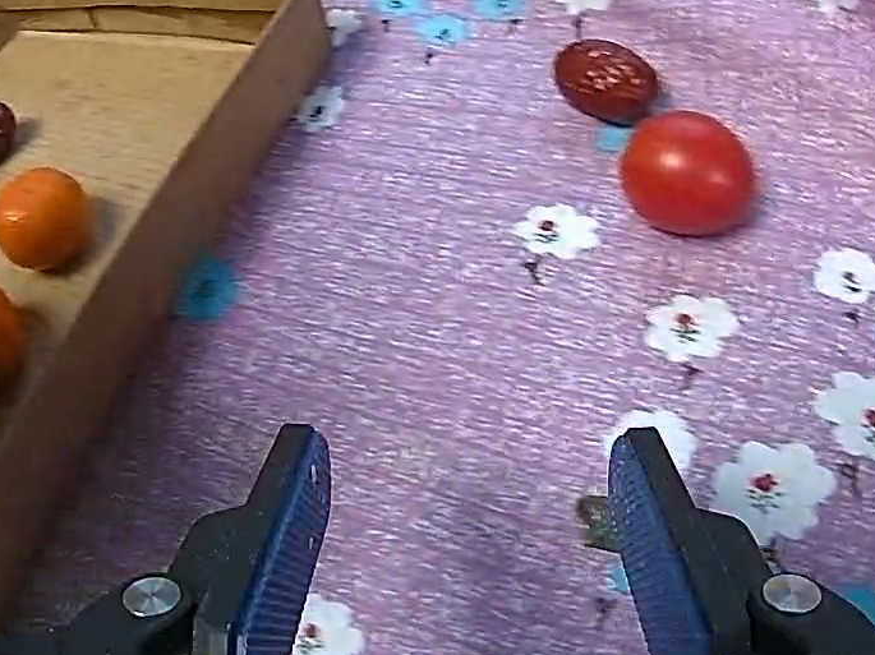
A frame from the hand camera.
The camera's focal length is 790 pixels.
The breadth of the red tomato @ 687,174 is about 3.2 centimeters.
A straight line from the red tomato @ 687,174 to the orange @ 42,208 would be 18.6 centimeters long.
